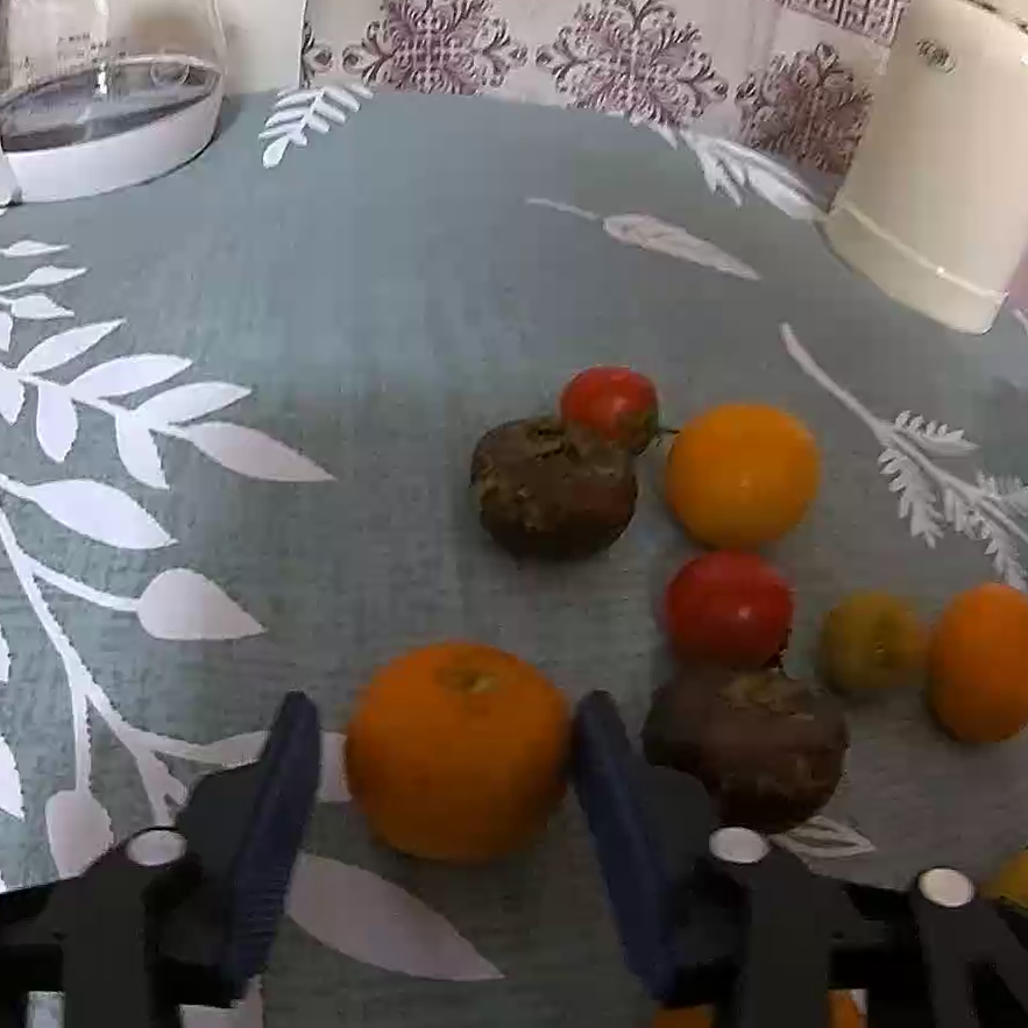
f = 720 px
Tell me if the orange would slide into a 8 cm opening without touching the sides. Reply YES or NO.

YES.

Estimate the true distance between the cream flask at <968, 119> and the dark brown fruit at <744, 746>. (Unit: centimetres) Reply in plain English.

The segment joining the cream flask and the dark brown fruit at <744, 746> has a length of 35.9 cm.

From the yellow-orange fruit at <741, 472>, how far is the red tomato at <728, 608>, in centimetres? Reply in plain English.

The segment joining the yellow-orange fruit at <741, 472> and the red tomato has a length of 3.9 cm.

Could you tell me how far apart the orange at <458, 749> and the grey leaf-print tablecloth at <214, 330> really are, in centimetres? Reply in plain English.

distance from the orange to the grey leaf-print tablecloth is roughly 16.8 cm

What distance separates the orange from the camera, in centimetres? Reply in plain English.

The orange has a depth from the camera of 10.7 cm.

